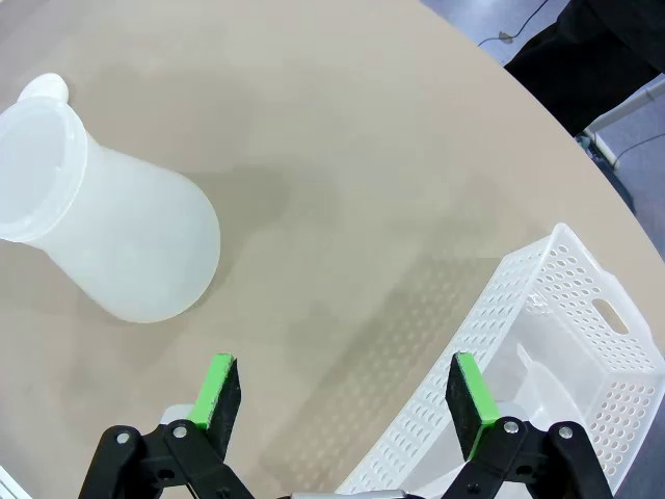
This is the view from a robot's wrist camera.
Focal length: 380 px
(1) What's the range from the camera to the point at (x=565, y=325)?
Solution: 30.1 cm
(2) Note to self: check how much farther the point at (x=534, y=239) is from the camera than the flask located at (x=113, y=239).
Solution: 17.6 cm
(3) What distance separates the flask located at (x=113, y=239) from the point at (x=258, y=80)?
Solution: 20.0 cm
